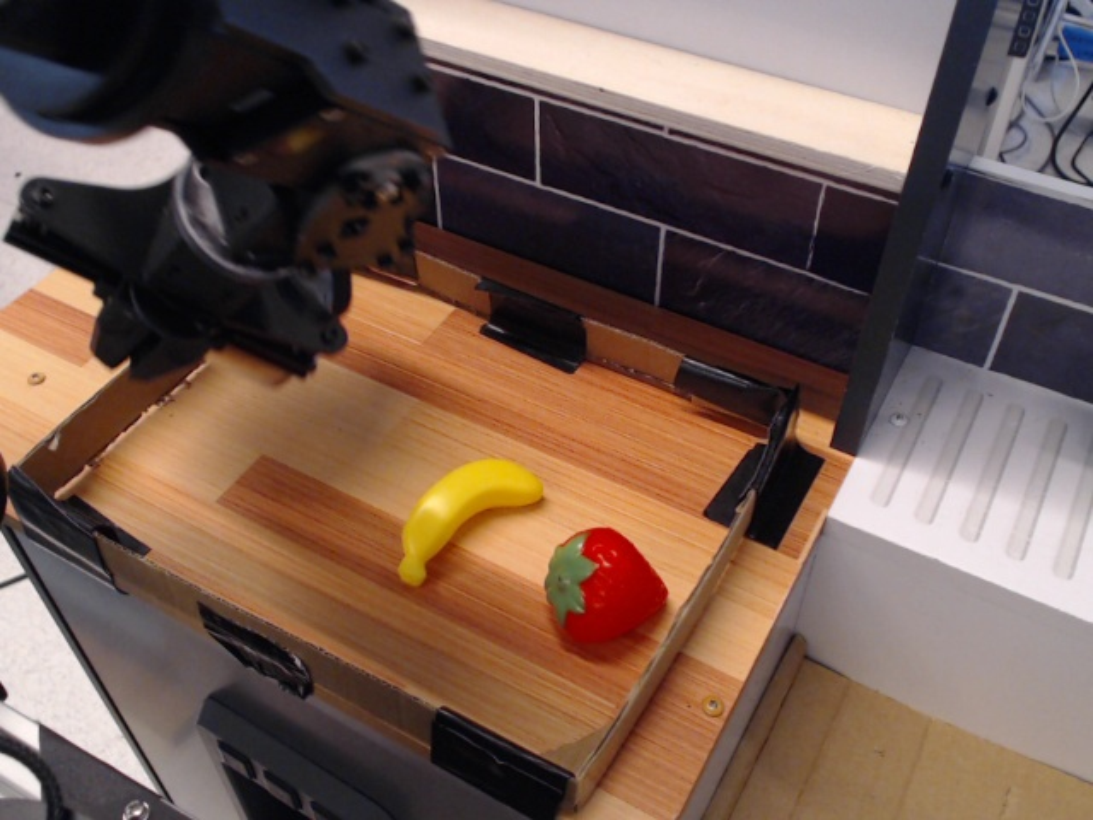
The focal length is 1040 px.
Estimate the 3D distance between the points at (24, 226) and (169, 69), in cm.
17.1
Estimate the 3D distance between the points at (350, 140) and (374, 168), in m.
0.02
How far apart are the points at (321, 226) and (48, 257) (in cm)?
12.0
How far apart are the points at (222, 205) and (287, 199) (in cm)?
3.2
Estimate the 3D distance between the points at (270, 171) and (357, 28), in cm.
3.4
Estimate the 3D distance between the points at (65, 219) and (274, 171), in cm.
11.5
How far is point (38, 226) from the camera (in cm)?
30.5
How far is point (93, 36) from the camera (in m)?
0.15
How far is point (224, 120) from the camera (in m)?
0.20
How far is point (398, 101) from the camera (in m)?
0.21
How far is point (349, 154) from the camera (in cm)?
21.7
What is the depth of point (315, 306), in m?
0.34
